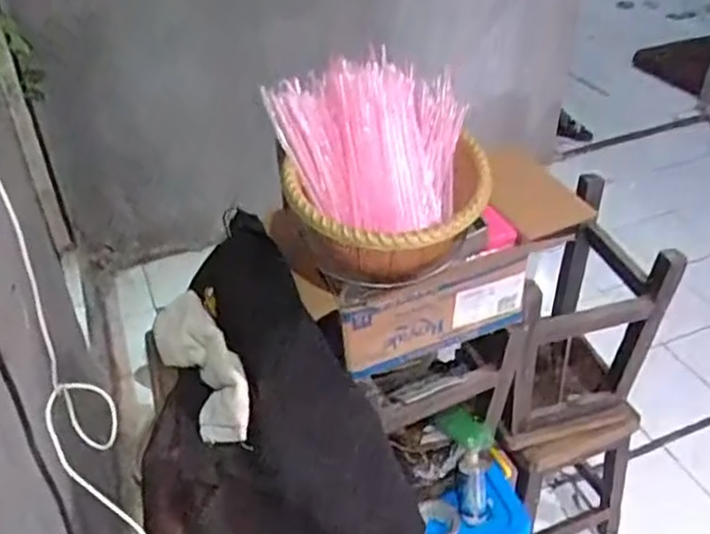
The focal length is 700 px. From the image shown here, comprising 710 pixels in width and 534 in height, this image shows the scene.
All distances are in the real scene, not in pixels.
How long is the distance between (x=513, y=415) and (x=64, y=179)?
1688mm

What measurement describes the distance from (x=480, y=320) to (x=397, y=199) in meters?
0.305

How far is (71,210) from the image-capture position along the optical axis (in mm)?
2411

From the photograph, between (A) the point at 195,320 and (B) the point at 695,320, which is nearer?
(A) the point at 195,320

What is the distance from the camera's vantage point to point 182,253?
2538 millimetres

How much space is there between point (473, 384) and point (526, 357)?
0.110 m

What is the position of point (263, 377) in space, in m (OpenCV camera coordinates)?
(-0.136, 0.163, 1.041)

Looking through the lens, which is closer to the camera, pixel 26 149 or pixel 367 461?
pixel 367 461

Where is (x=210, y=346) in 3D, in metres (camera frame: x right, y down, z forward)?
(-0.208, 0.114, 1.007)

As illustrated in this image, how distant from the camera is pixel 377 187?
35.43 inches

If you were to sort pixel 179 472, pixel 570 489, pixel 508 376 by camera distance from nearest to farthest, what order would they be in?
pixel 179 472 → pixel 508 376 → pixel 570 489

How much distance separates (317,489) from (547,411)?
56.4cm

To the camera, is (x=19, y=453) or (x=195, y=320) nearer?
(x=19, y=453)

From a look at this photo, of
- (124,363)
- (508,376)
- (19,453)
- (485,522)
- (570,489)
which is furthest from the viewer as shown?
(124,363)

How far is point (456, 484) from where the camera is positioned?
4.546 feet

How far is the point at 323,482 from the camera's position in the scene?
43.61 inches

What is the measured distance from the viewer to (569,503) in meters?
1.817

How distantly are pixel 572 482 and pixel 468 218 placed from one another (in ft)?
3.948

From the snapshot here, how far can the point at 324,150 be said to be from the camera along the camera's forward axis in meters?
0.879

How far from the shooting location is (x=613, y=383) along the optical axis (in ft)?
4.722

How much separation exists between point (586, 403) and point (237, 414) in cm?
80.3

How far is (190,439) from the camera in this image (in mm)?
1010

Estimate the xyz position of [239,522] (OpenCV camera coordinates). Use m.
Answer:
(-0.173, 0.384, 1.053)
